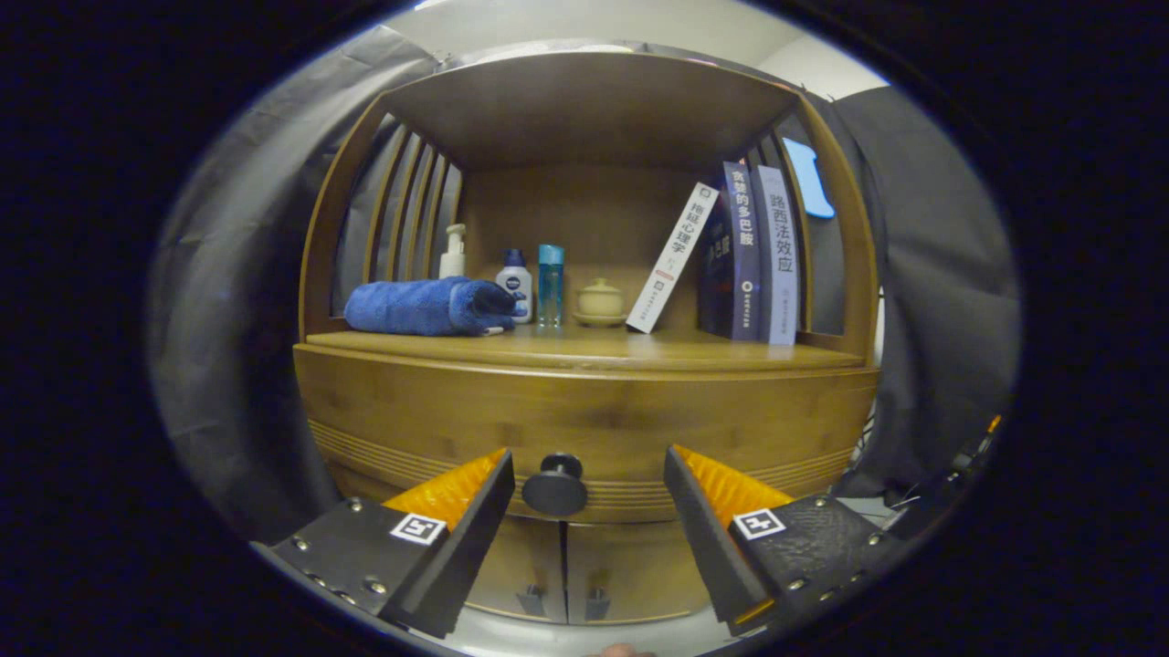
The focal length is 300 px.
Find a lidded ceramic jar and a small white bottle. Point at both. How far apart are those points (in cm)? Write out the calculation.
Lidded ceramic jar: at (600, 301), depth ≈ 42.7 cm
Small white bottle: at (515, 282), depth ≈ 45.9 cm
Difference across the image ≈ 14.1 cm
Depth difference = 45.9 - 42.7 = 3.2 cm
Distance = sqrt(difference across the image^2 + depth difference^2) = sqrt(14.1^2 + 3.2^2) = 14.5 cm
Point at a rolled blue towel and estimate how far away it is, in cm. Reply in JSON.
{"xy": [425, 307], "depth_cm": 24.4}
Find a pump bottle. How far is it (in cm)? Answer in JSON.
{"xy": [453, 252], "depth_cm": 42.9}
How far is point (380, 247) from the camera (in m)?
0.315
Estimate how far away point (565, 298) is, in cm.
52.8
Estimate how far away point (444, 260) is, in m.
0.426
